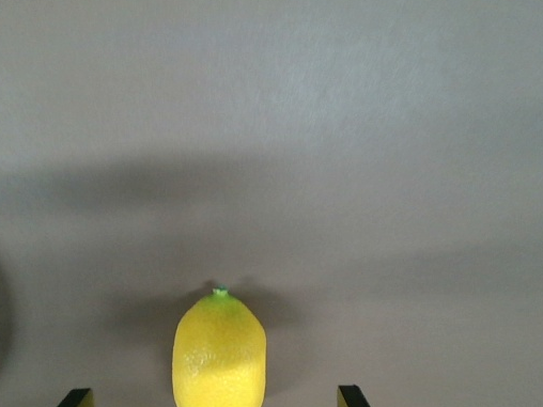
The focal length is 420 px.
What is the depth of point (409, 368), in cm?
29.8
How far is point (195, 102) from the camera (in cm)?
24.9
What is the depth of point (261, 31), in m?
0.238
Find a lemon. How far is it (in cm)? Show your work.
Location: (219, 360)
Opposite edges: (172, 359), (266, 359)
Size in the image = 266 - 172 = 94 px
Actual size: about 5.6 cm
Depth = focal length * actual size / size in the image = 420 * 5.6 / 94 = 25.0 cm
